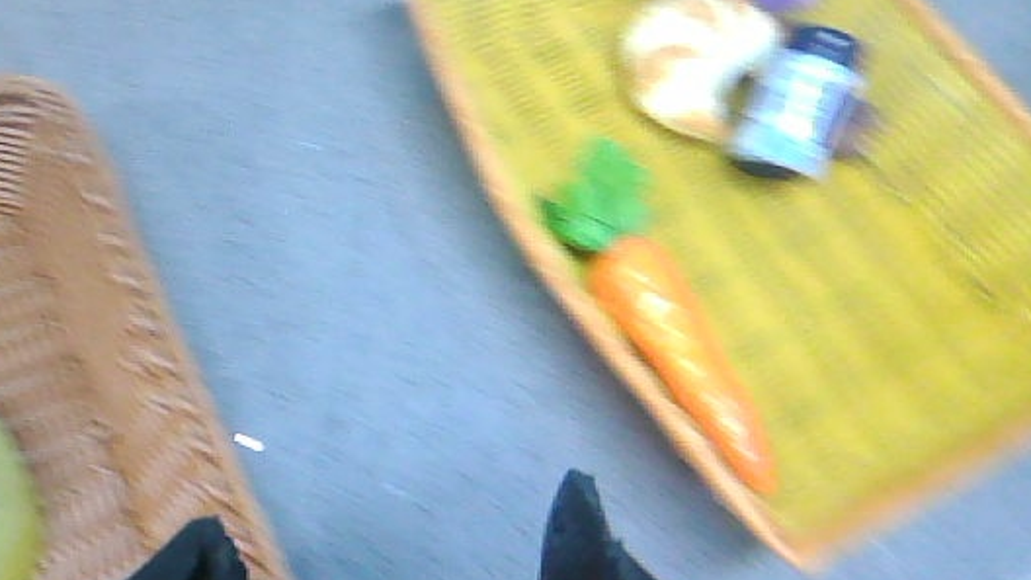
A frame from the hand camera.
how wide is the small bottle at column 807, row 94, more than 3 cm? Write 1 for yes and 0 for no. 1
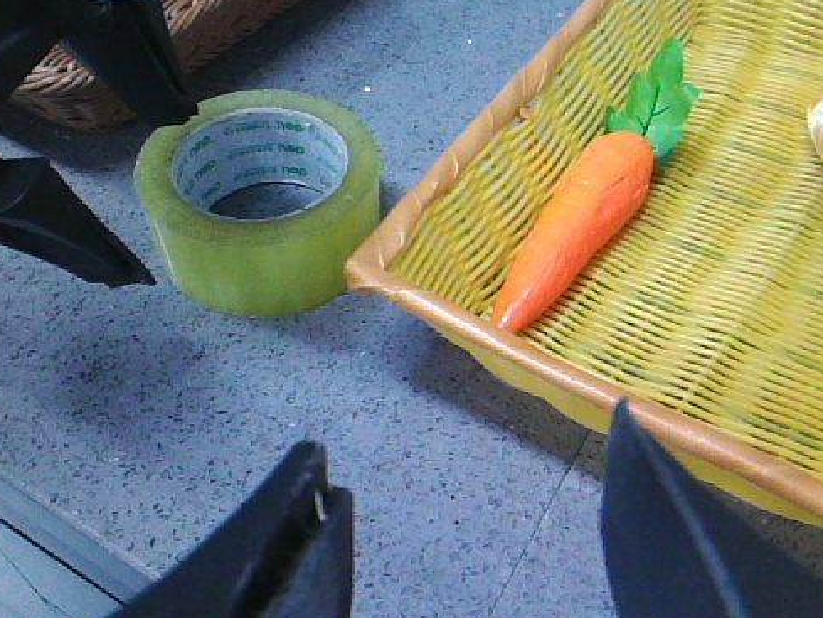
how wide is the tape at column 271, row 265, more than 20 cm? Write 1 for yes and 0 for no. 0
